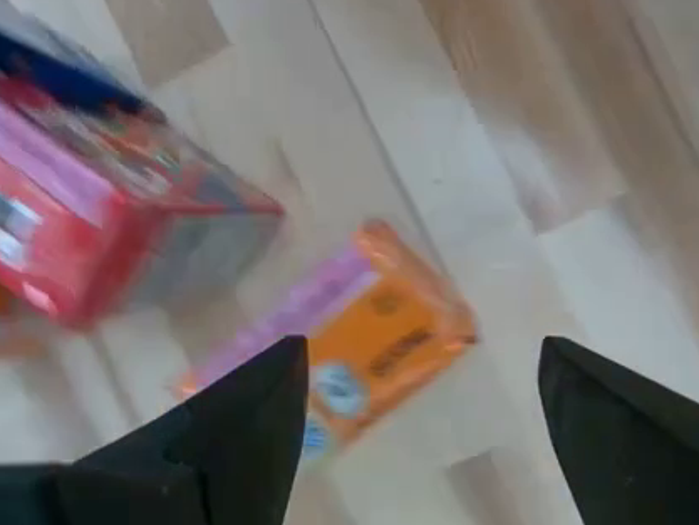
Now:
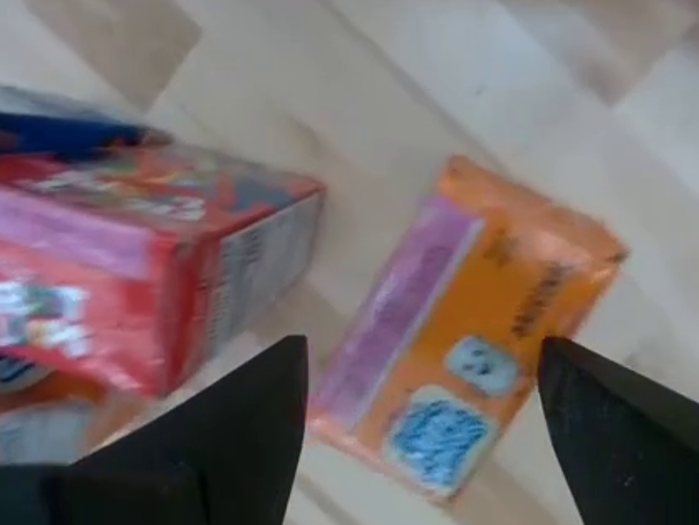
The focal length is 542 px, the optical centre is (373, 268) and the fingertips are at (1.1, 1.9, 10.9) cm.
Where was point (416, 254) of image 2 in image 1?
[318, 283]
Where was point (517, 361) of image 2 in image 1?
[365, 394]
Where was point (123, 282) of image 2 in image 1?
[74, 221]
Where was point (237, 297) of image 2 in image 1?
[168, 272]
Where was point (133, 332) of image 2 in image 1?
[65, 266]
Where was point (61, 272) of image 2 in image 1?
[24, 192]
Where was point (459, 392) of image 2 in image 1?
[312, 404]
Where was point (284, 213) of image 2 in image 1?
[235, 218]
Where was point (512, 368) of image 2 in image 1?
[359, 398]
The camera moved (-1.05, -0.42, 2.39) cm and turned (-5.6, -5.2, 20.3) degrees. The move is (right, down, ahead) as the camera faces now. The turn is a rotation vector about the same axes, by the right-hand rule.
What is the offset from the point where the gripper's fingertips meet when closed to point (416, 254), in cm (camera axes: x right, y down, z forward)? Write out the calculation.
Same point in image 1: (318, 283)
Lens distortion: small
Corrected for the turn = (318, 283) rotated by (5.6, 5.2, -20.3) degrees = (366, 241)
Shift in x = 366 - 416 = -50 px
Pixels from centre = 366 - 373 = -7 px
Depth = (focal length * move right - pixels from centre * move ahead) / shift = (542 * (-1.05) - (-7) * 2.39) / (-50) = (-569.1 - (-16.73)) / (-50) = -552.37 / (-50) = 11.0 cm
Right of the camera = (x - centre x) * depth / focal length = (416 - 373) * 11.0 / 542 = 0.9 cm
Down from the camera = (y - centre y) * depth / focal length = (254 - 268) * 11.0 / 542 = -0.3 cm
Offset = (right, down, depth) - fingertips = (0.9, -0.3, 11.0) - (1.1, 1.9, 10.9) = (-0.2, -2.2, 0.1) cm
Between the fingers? no
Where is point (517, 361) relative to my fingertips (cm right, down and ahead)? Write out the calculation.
Same point in image 1: (365, 394)
Lens distortion: small
Corrected for the turn = (365, 394) rotated by (5.6, 5.2, -20.3) degrees = (448, 327)
Shift in x = 448 - 517 = -69 px
Pixels from centre = 448 - 373 = 75 px
Depth = (focal length * move right - pixels from centre * move ahead) / shift = (542 * (-1.05) - 75 * 2.39) / (-69) = (-569.1 - 179.25) / (-69) = -748.35 / (-69) = 10.8 cm
Right of the camera = (x - centre x) * depth / focal length = (517 - 373) * 10.8 / 542 = 2.9 cm
Down from the camera = (y - centre y) * depth / focal length = (361 - 268) * 10.8 / 542 = 1.9 cm
Offset = (right, down, depth) - fingertips = (2.9, 1.9, 10.8) - (1.1, 1.9, 10.9) = (1.8, 0.0, -0.1) cm
Between the fingers? yes
